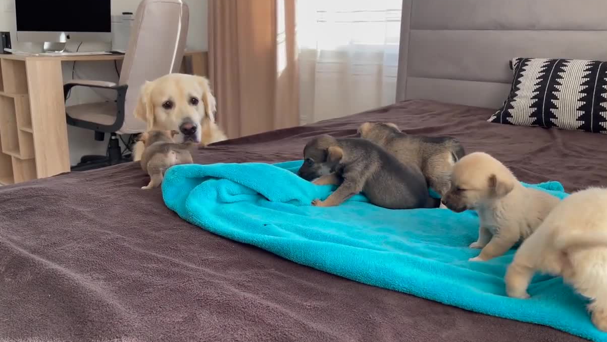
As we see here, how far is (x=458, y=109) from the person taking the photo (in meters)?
2.97

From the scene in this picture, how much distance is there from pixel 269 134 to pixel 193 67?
238 cm

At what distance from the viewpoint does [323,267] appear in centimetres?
93

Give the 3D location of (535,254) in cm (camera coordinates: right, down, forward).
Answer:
(37, 13, 79)

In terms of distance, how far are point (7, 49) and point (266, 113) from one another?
2.03m

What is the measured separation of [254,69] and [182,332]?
366cm

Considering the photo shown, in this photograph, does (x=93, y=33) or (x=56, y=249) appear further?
(x=93, y=33)

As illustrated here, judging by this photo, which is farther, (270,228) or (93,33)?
(93,33)

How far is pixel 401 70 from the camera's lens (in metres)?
3.54

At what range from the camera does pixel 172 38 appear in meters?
3.30

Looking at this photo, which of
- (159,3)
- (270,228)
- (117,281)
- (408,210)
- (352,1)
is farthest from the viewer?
(352,1)

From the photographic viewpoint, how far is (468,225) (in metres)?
1.23

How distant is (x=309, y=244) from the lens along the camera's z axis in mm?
956

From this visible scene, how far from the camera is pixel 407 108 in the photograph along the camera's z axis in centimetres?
295

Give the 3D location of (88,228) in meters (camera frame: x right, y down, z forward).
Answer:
(-0.49, 0.13, 1.12)

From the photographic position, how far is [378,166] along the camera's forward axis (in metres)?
1.37

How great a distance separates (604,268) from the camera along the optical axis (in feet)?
2.30

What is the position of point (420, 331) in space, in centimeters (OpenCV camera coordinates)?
(18, 24, 75)

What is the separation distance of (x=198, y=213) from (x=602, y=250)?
31.5 inches

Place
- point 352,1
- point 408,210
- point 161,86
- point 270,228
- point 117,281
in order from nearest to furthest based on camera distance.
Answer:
point 117,281 < point 270,228 < point 408,210 < point 161,86 < point 352,1

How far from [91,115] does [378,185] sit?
8.87 ft

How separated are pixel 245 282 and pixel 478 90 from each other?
106 inches

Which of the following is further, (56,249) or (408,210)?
(408,210)
